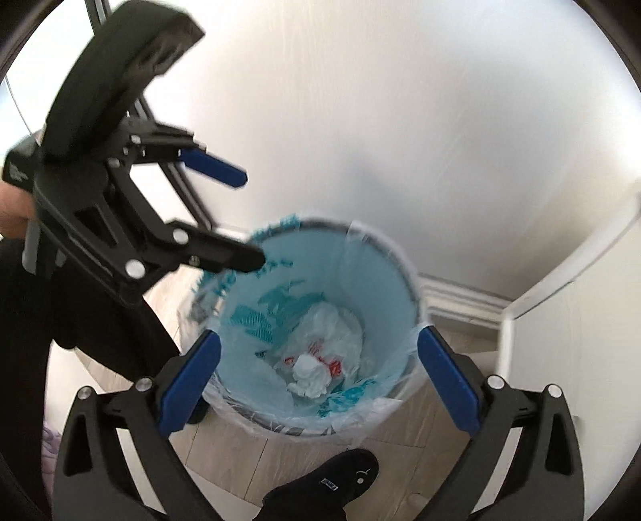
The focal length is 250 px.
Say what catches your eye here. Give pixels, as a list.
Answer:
- white cabinet (568, 360)
- crumpled white paper wad (308, 374)

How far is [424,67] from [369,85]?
6.5cm

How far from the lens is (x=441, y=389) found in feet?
0.279

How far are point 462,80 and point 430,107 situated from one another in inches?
2.07

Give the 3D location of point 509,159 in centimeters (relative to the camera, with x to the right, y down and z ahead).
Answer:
(22.0, -12.8, 20.8)

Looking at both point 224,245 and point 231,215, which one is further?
point 231,215

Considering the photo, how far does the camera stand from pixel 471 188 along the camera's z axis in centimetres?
27.3

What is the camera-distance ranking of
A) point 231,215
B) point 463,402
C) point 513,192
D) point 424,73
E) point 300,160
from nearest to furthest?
1. point 463,402
2. point 424,73
3. point 513,192
4. point 300,160
5. point 231,215

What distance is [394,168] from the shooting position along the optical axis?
0.300 metres

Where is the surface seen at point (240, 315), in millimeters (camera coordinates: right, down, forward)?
(-104, 60, 301)

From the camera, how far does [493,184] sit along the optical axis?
24.9 centimetres

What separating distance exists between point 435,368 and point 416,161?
26.6cm

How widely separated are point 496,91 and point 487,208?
0.173 metres

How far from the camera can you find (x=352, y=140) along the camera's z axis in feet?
0.934

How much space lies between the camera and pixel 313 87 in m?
0.232

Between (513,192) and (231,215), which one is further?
(231,215)

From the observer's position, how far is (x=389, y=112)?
23.2 cm

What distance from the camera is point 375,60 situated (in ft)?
0.595
